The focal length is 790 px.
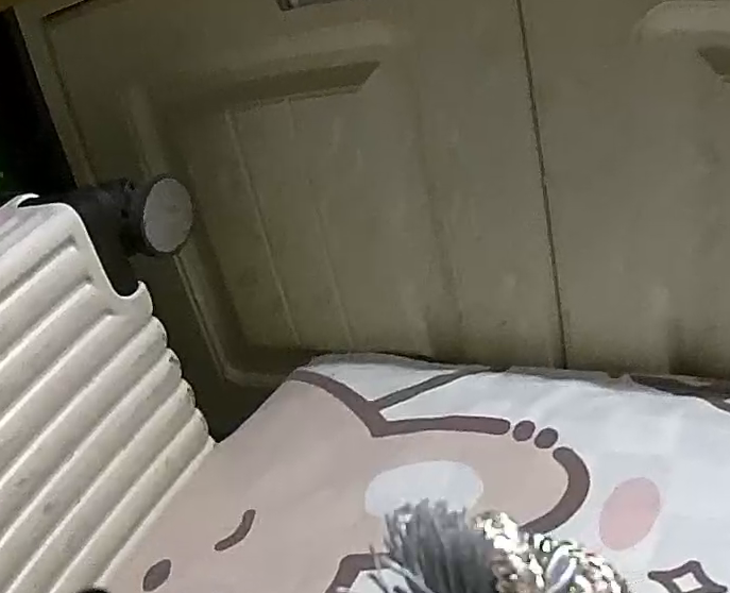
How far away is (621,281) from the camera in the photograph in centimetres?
44.7

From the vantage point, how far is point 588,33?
38.1cm

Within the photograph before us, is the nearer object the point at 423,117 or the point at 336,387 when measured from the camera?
the point at 423,117

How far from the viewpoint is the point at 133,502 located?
471mm

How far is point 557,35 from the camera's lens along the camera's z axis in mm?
389

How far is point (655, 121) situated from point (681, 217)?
57mm

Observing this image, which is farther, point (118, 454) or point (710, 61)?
point (118, 454)

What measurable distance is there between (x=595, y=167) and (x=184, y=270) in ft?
1.070

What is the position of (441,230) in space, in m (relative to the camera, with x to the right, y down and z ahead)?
(0.046, -0.041, 0.488)

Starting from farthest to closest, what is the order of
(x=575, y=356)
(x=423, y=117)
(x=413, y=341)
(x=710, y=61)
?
(x=413, y=341)
(x=575, y=356)
(x=423, y=117)
(x=710, y=61)

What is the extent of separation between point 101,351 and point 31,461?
7.8 cm

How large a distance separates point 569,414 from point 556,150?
0.151 metres

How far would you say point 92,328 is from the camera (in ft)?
1.465

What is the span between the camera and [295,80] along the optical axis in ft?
1.564

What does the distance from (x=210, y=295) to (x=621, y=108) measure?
34.3 centimetres

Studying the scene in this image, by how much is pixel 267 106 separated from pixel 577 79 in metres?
0.197

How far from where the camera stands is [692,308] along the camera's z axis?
43.2 centimetres

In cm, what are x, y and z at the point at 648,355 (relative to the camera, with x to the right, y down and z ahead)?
(17.2, 3.3, 46.2)

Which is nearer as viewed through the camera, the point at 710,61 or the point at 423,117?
the point at 710,61

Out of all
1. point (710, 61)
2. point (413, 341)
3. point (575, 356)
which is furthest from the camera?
point (413, 341)

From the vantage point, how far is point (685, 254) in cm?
41.9

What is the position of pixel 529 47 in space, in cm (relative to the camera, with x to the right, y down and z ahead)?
(8.1, -13.5, 40.1)

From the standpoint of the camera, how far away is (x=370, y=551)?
1.302 ft
